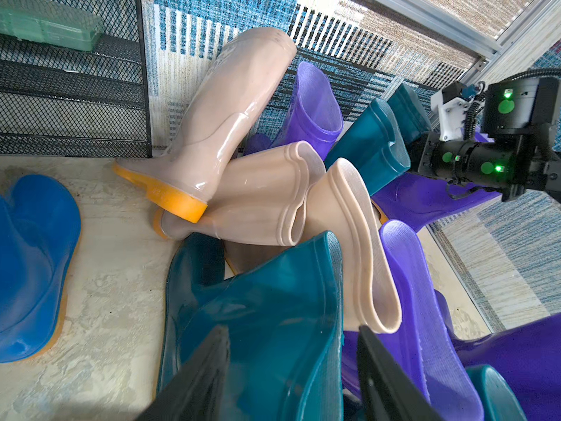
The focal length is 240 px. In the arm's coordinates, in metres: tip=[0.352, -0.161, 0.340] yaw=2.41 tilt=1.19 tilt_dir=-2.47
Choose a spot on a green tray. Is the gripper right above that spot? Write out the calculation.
Green tray: pixel (39, 21)
Going straight down, the gripper lands at: (207, 391)
Offset right in the picture ~ -0.215 m
Offset up in the picture ~ 0.218 m
Picture right, in the arm's axes = (cos(yaw), sin(yaw)) = (cos(2.41), sin(2.41)) = (-0.744, 0.668)
Picture up, in the arm's axes = (-sin(yaw), cos(yaw)) = (-0.668, -0.744)
Move = offset right * picture right + offset up * picture up = -0.215 * (-0.744, 0.668) + 0.218 * (-0.668, -0.744) = (0.014, -0.306) m
Goal = tip + move = (0.352, -0.161) + (0.014, -0.306) = (0.366, -0.467) m
Length of the move = sqrt(0.014**2 + (-0.306)**2) = 0.306 m
Lined up (within 0.02 m)? 0.306 >= 0.02, so no
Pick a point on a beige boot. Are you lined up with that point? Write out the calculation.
Beige boot: pixel (180, 177)
Going straight down, the gripper lands at: (207, 391)
Offset right in the picture ~ -0.094 m
Offset up in the picture ~ 0.196 m
Picture right, in the arm's axes = (cos(yaw), sin(yaw)) = (cos(2.41), sin(2.41)) = (-0.744, 0.668)
Picture up, in the arm's axes = (-sin(yaw), cos(yaw)) = (-0.668, -0.744)
Move = offset right * picture right + offset up * picture up = -0.094 * (-0.744, 0.668) + 0.196 * (-0.668, -0.744) = (-0.061, -0.209) m
Goal = tip + move = (0.352, -0.161) + (-0.061, -0.209) = (0.291, -0.370) m
Length of the move = sqrt((-0.061)**2 + (-0.209)**2) = 0.218 m
Lined up (within 0.02 m)? 0.218 >= 0.02, so no
